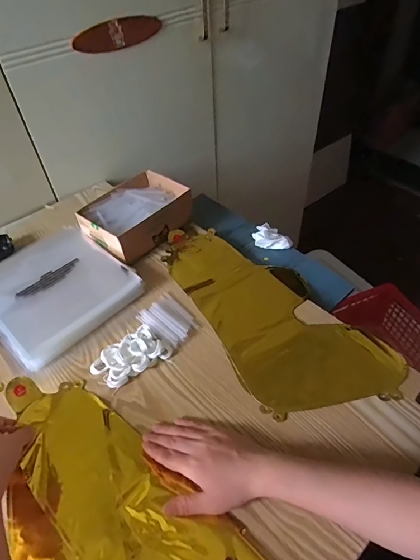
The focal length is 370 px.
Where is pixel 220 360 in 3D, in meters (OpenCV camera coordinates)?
(0.015, 0.117, 0.538)

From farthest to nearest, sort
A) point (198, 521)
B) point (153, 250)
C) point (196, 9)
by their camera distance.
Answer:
point (196, 9) > point (153, 250) > point (198, 521)

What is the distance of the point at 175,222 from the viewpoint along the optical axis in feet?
2.37

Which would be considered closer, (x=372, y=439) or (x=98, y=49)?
(x=372, y=439)

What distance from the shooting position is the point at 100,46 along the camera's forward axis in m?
0.72

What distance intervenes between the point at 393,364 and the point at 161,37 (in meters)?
0.84

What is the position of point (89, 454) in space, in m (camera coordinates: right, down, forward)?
(-0.152, 0.220, 0.467)

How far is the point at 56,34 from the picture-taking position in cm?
69.2

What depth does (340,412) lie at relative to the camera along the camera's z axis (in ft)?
1.57

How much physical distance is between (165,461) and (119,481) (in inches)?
2.25

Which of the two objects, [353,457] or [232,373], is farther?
[232,373]

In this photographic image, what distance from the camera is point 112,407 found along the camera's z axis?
19.51 inches

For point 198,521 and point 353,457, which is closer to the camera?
point 198,521

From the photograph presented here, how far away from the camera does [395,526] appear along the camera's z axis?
35.5cm

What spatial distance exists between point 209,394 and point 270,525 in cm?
16.4

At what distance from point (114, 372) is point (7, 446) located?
5.96 inches

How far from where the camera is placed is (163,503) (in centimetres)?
41.1

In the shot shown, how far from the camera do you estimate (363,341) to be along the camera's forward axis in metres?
0.55

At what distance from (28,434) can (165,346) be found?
203 millimetres

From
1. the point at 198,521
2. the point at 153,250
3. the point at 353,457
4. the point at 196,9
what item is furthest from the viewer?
the point at 196,9

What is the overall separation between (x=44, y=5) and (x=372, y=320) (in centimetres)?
99.9

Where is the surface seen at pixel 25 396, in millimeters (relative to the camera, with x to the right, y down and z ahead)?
(-241, 152, 484)

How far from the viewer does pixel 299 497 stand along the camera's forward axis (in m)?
0.38
